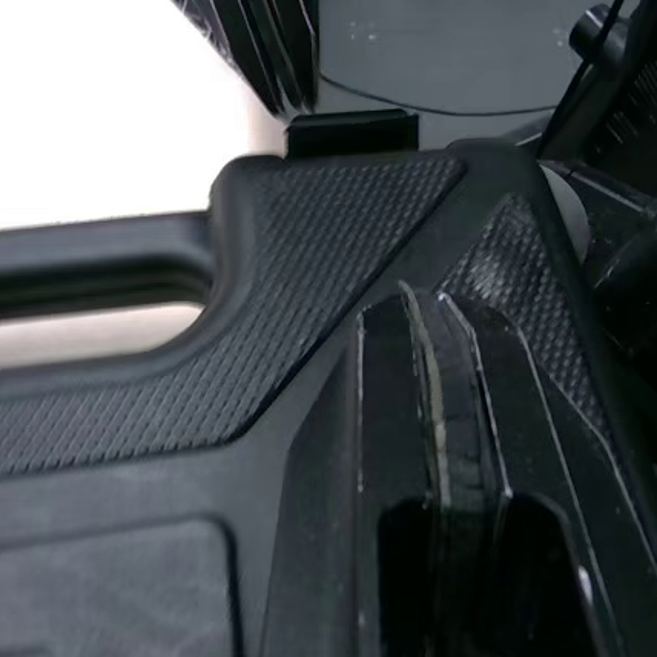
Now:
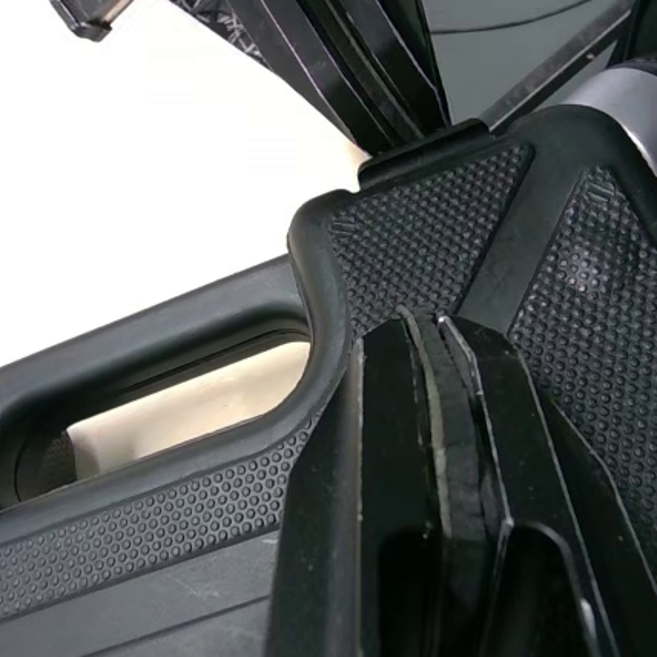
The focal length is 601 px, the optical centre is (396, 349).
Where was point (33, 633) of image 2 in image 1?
out of view
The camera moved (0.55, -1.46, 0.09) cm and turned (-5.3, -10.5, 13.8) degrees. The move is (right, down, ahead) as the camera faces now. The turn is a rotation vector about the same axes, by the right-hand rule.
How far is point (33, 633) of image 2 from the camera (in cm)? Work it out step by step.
In image 1: out of view, so can't triangulate
Depth by eye ≈ 9.4 cm
